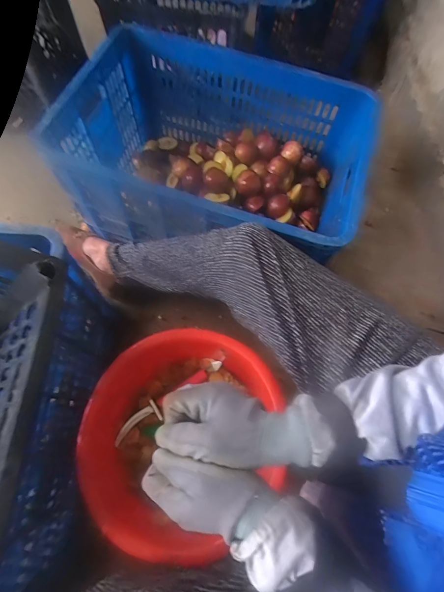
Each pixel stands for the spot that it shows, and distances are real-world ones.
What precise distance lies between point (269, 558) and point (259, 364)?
256mm

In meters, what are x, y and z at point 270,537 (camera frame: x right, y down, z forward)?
(0.034, 0.172, 0.217)

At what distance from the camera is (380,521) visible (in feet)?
0.902

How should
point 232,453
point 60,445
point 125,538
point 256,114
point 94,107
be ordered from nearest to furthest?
point 232,453
point 125,538
point 60,445
point 94,107
point 256,114

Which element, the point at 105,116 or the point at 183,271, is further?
the point at 105,116

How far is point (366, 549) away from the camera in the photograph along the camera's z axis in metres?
0.276

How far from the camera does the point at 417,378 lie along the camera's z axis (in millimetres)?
267

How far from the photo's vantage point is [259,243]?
41.4 cm

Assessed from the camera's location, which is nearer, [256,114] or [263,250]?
[263,250]

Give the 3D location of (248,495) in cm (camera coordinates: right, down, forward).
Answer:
(2.1, 15.4, 23.5)

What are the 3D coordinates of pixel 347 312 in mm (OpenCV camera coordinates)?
(158, 21, 385)

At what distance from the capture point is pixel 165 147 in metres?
0.793

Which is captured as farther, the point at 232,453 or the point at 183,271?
the point at 183,271

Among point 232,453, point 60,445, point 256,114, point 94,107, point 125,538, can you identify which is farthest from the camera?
point 256,114

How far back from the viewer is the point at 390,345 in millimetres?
369

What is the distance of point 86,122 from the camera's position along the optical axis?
1.947 ft

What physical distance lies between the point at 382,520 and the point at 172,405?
8.46 inches

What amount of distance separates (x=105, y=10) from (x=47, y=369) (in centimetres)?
86.8

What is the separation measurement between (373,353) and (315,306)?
8.7 centimetres

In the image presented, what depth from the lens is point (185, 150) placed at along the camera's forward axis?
809mm

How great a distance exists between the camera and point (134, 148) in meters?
0.795

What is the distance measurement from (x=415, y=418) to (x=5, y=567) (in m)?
0.482

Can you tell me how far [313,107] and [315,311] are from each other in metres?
0.482
